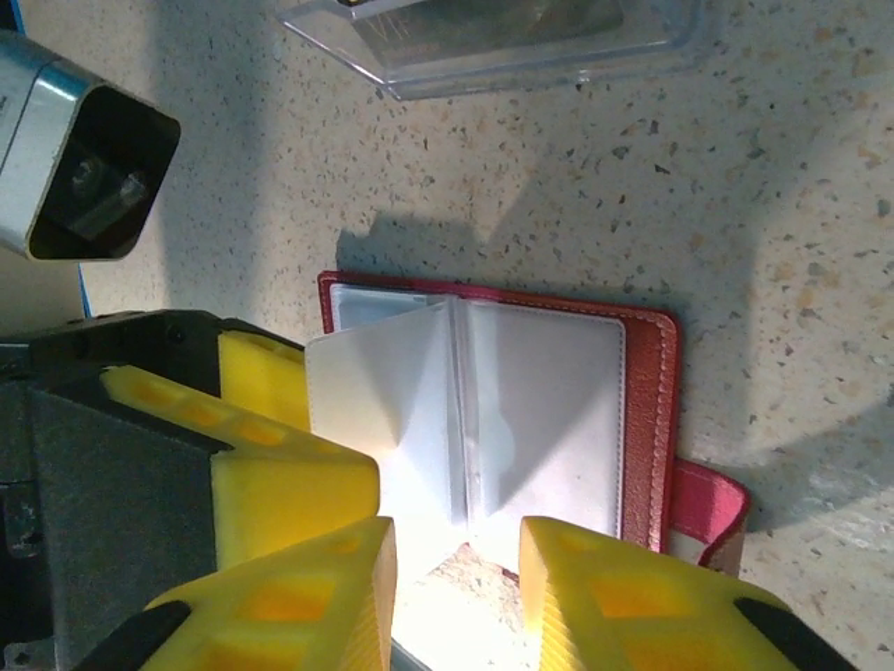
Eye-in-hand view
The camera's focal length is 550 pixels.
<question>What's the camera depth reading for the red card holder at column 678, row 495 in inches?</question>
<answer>approx. 5.7 inches</answer>
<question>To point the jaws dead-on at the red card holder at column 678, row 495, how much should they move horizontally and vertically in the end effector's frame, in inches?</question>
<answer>right 2.4 inches; down 1.2 inches</answer>
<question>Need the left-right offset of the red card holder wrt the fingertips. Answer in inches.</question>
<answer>right 2.4 inches</answer>
